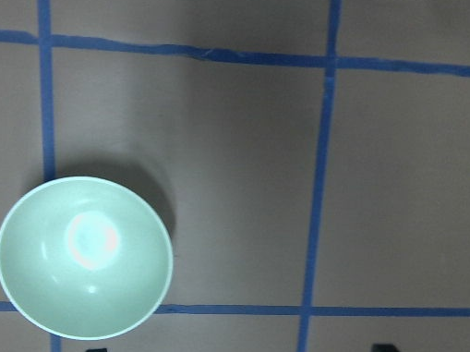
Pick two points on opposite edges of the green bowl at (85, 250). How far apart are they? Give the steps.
Real span ≈ 13.0 cm
Edge pixels: (84, 176), (84, 339)
Span in pixels = 339 - 176 = 163 px
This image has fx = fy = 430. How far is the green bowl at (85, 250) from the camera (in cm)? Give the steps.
Depth = focal length · real span / span in pixels = 430 · 13.0 / 163 = 34.3 cm
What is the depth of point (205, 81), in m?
0.341
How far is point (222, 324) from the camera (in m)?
0.387
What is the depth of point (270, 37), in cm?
33.8
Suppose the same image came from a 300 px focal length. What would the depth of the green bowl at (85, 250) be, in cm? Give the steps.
Depth = focal length · real span / span in pixels = 300 · 13.0 / 163 = 23.9 cm
